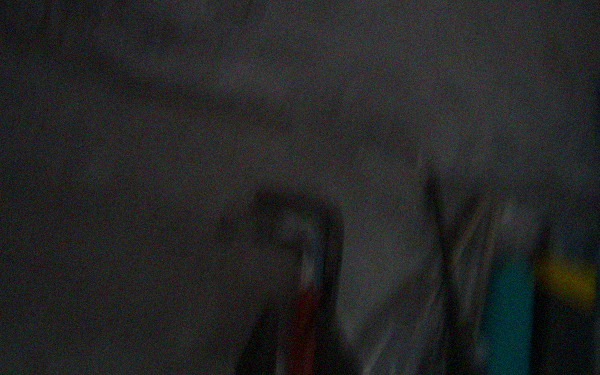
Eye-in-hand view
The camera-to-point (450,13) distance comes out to 0.12 m.
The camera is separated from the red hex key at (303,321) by 0.10 m.
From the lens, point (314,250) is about 0.10 m away.
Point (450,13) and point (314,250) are 0.15 m apart.
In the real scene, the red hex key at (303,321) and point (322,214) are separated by 0.05 m, point to point.
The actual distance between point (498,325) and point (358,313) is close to 0.08 m.
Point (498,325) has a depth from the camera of 0.11 m.
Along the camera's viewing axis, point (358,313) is 0.11 m out.
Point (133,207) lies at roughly 0.10 m from the camera.
